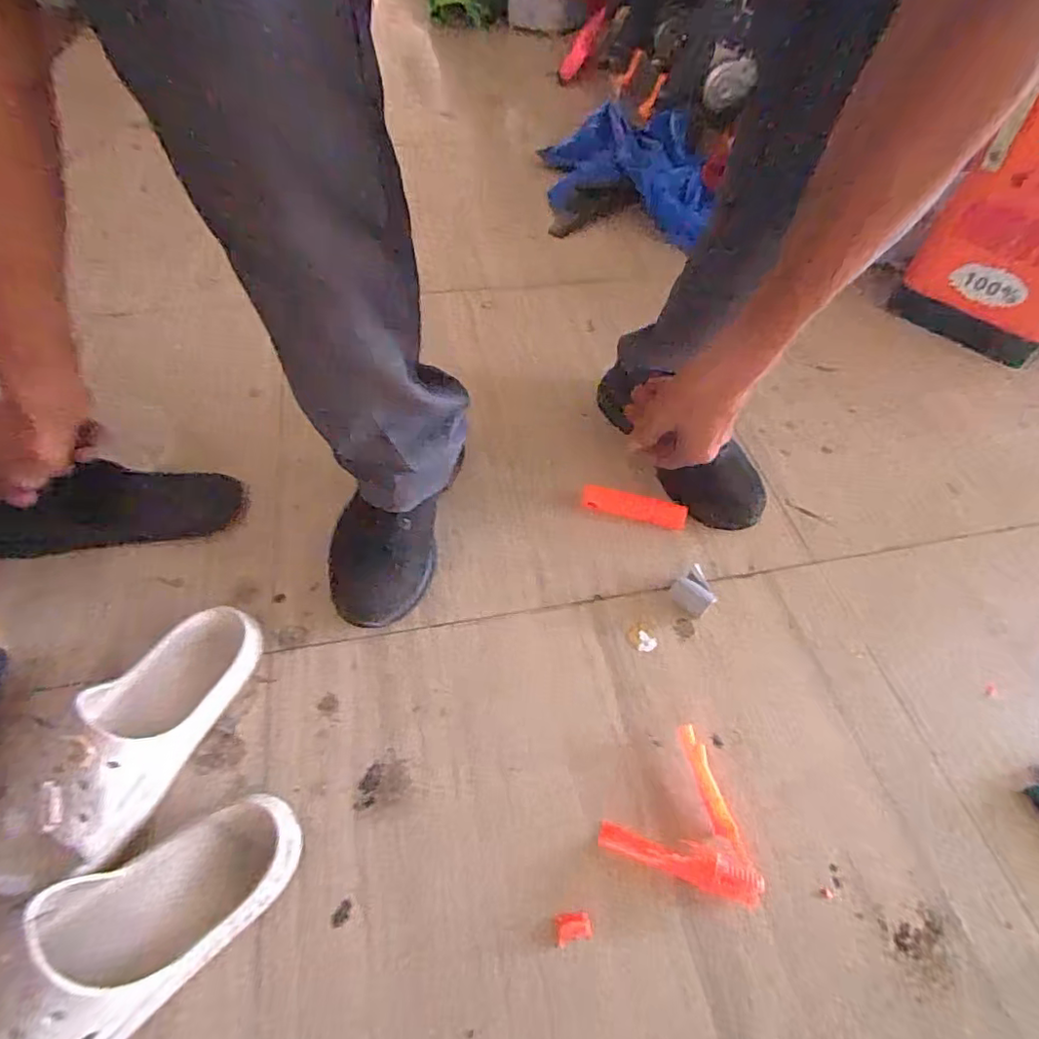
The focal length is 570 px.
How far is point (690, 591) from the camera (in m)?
0.59
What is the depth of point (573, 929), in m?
0.43
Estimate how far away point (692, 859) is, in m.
0.47
